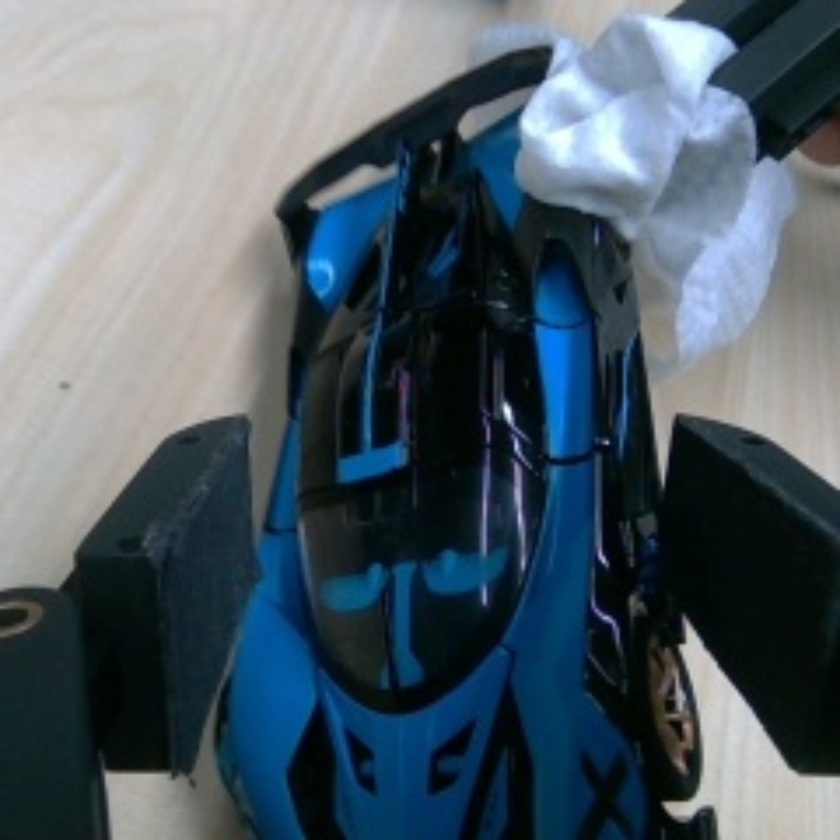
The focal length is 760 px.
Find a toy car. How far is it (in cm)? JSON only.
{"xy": [456, 694], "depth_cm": 9.1}
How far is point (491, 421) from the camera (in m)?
0.10
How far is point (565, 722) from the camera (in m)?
0.09
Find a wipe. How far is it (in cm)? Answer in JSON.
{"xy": [635, 155], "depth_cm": 11.4}
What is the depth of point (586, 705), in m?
0.08
